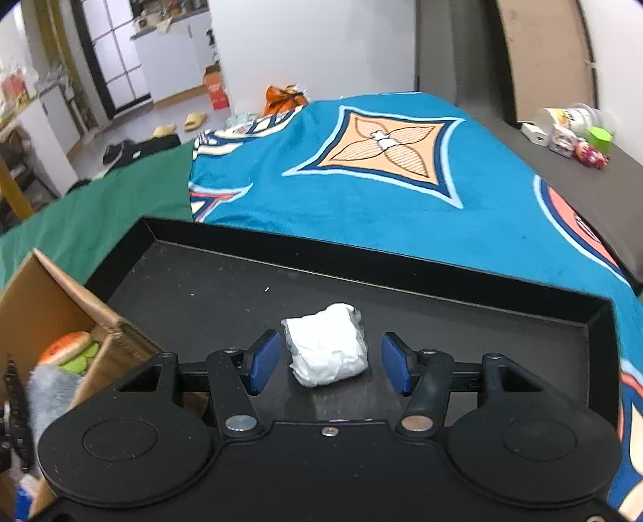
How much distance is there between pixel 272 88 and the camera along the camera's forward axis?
42.60 inches

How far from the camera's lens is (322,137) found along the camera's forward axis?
364mm

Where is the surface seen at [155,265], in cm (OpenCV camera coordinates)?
(-17.1, 0.1, 25.6)

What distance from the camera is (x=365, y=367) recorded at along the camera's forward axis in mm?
158

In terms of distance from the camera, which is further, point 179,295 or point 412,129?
point 412,129

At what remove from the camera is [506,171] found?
0.28 metres

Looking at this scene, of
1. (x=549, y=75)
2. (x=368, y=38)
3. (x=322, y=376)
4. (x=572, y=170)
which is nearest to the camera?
(x=322, y=376)

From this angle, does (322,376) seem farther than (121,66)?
No

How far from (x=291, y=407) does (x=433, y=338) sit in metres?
0.10

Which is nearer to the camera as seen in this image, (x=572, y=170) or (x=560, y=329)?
(x=560, y=329)

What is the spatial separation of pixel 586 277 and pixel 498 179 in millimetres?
140

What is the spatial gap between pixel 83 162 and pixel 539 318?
9.159 ft

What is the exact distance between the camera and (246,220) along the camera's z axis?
0.28 meters

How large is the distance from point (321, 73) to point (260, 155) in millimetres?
1158

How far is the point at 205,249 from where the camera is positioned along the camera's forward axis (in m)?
0.26

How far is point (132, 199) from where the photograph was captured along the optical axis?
343 millimetres

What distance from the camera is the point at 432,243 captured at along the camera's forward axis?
0.23 metres

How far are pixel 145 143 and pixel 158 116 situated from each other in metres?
1.28

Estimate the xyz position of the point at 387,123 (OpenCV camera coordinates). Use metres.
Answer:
(0.076, -0.189, 0.367)

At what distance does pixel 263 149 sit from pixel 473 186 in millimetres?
251

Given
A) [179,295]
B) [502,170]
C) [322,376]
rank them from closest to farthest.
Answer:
[322,376] → [179,295] → [502,170]

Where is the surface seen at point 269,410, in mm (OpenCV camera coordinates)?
(-36, 87, 162)

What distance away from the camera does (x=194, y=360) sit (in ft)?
0.62
